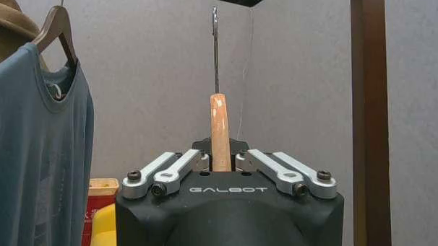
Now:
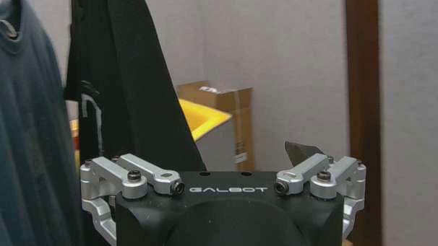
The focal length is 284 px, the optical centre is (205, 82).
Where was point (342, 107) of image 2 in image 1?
hidden
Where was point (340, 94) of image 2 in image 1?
hidden
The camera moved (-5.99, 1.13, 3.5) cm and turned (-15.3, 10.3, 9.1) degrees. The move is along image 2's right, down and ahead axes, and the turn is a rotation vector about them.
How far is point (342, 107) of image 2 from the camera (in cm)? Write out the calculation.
In image 1: hidden, so can't triangulate
Estimated depth ≈ 93.1 cm
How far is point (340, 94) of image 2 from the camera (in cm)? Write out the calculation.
In image 1: hidden, so can't triangulate
Estimated depth ≈ 92.5 cm
